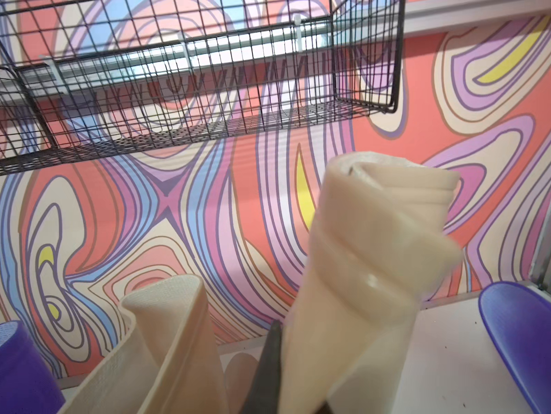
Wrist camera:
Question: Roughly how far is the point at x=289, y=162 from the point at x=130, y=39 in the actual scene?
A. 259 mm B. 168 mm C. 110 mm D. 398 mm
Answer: A. 259 mm

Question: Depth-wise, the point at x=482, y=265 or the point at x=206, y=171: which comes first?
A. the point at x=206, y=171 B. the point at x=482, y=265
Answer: A. the point at x=206, y=171

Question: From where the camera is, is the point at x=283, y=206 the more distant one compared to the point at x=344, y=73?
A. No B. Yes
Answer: B. Yes

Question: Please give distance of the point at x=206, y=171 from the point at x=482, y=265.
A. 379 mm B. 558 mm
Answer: B. 558 mm

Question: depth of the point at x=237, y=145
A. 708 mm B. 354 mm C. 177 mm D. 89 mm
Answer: B. 354 mm

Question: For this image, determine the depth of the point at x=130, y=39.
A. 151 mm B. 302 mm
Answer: B. 302 mm

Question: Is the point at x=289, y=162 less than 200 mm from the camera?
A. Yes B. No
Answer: B. No

